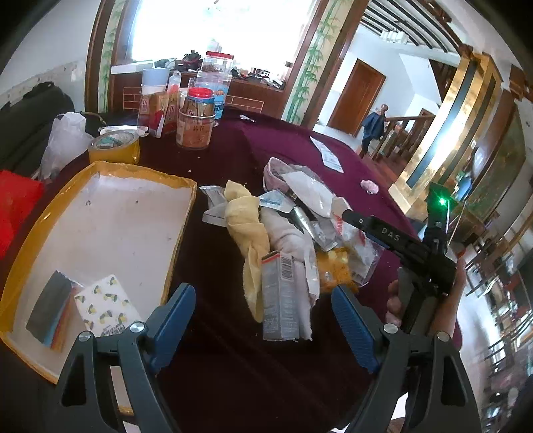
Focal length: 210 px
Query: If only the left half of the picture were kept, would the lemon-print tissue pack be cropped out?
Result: no
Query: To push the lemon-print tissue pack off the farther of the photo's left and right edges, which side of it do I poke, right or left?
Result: left
